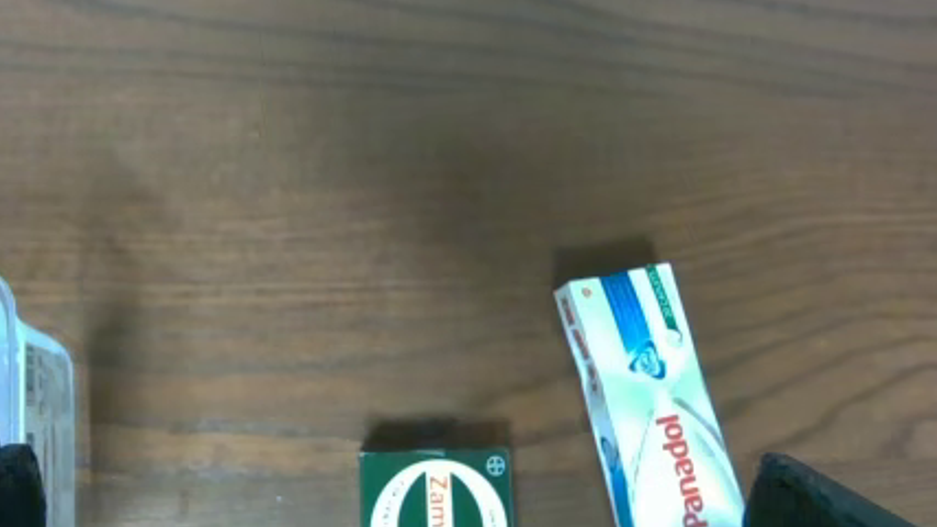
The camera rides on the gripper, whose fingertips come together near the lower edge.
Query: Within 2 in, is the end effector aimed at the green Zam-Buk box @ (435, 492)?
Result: No.
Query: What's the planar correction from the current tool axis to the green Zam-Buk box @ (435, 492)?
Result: Right by 0.6 in; down by 5.5 in.
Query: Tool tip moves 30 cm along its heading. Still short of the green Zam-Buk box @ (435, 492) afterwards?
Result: No.
